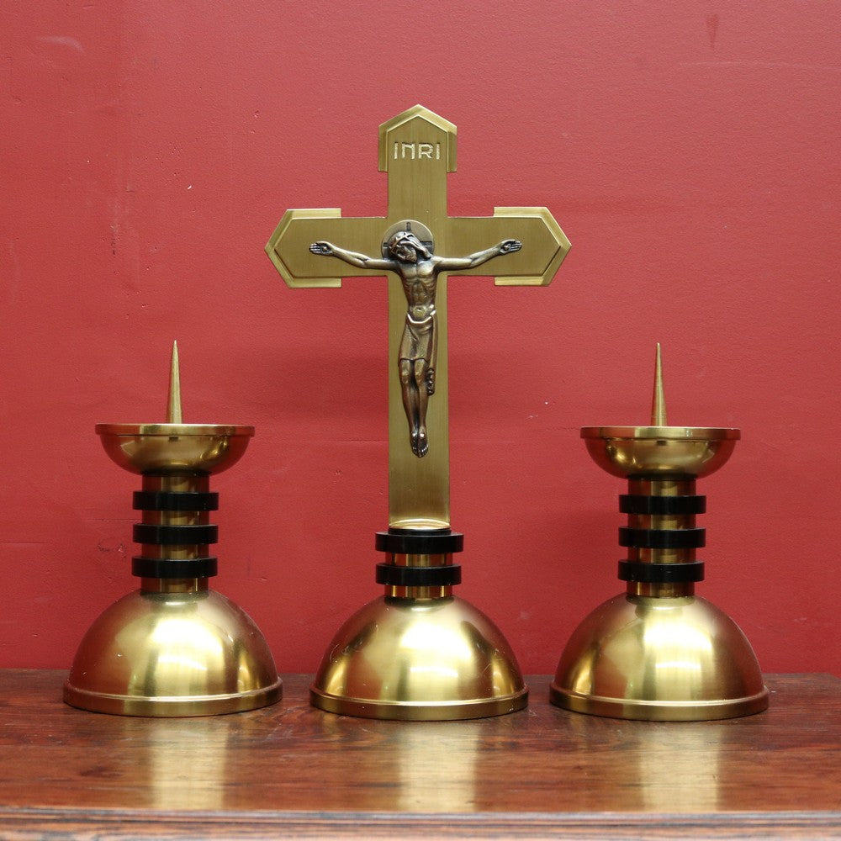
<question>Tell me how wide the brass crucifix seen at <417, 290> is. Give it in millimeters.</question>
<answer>The brass crucifix seen at <417, 290>: about 156 mm.</answer>
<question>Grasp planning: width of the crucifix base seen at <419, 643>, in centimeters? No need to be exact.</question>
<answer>It measures about 11 cm.</answer>
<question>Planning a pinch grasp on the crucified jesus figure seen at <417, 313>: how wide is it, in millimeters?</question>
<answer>Probably around 122 mm.</answer>
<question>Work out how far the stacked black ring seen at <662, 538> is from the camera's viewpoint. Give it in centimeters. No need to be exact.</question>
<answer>I'd say 95 cm.</answer>
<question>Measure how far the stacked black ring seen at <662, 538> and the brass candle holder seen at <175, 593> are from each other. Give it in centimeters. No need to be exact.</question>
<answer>Around 28 cm, point to point.</answer>
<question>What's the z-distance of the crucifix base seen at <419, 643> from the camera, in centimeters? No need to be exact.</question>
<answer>I'd estimate 92 cm.</answer>
